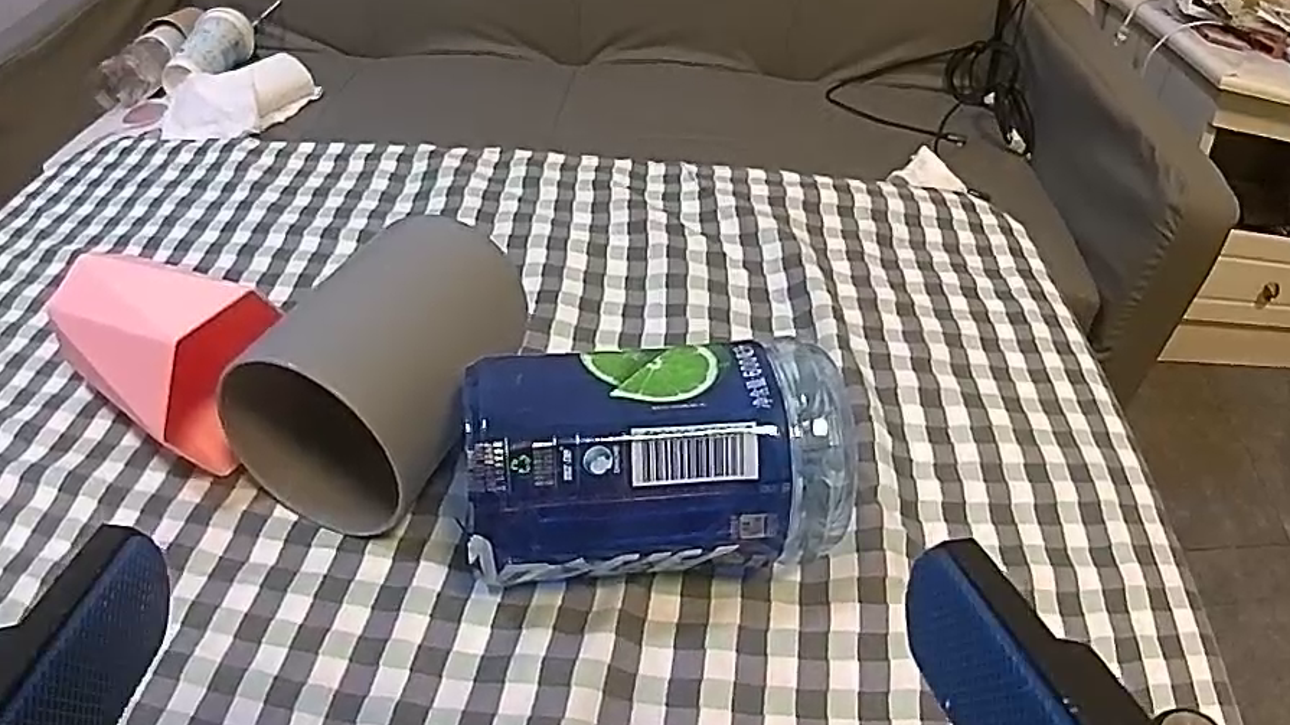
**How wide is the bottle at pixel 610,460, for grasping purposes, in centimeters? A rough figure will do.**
Around 6cm across.

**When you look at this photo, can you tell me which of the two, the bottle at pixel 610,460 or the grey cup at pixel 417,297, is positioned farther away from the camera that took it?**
Farther: the grey cup

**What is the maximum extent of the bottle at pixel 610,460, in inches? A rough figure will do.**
Somewhere around 4in.

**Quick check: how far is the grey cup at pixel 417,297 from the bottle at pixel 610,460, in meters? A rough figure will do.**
About 0.09m, straight-line.

